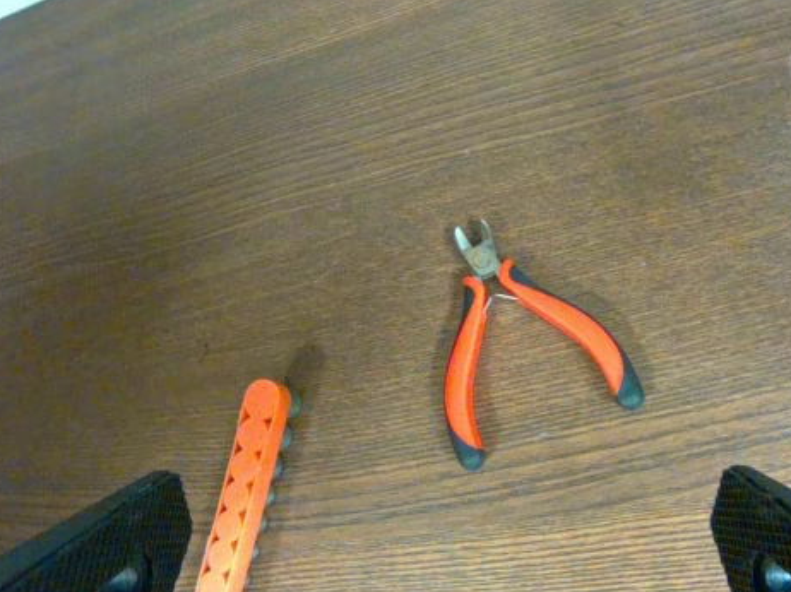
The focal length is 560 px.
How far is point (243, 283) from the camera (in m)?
0.30
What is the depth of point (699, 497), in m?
0.21
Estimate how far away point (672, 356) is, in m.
0.23
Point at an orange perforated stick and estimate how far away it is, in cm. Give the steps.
Location: (273, 402)
Endpoints: (221, 491), (267, 504)
Apparent span = √((267 - 221)² + (504 - 491)²) = 48 px
True span ≈ 2.1 cm
Depth = focal length · true span / apparent span = 560 · 2.1 / 48 = 24.5 cm
